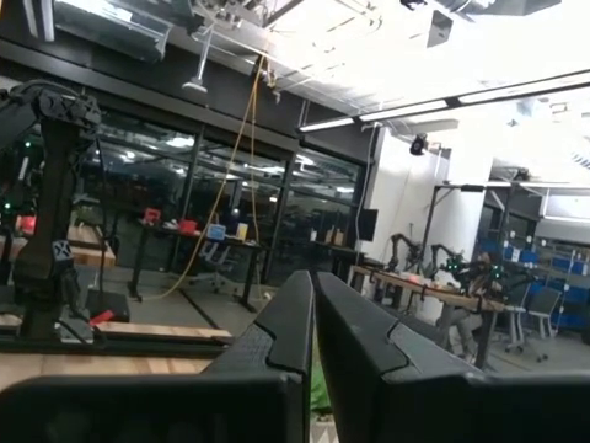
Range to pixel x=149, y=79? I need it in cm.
426.1 centimetres
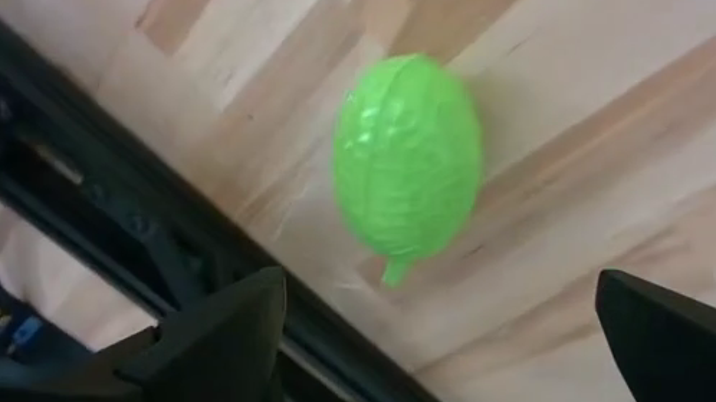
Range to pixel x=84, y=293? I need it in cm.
36.7 centimetres
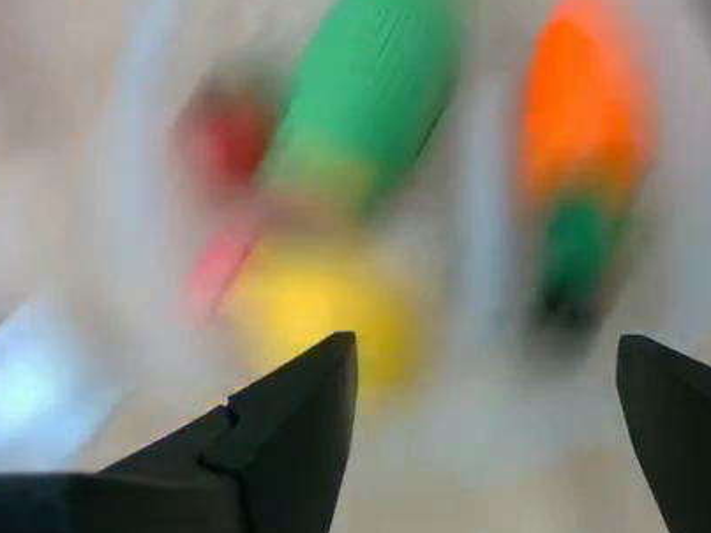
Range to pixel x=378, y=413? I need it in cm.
19.8 centimetres
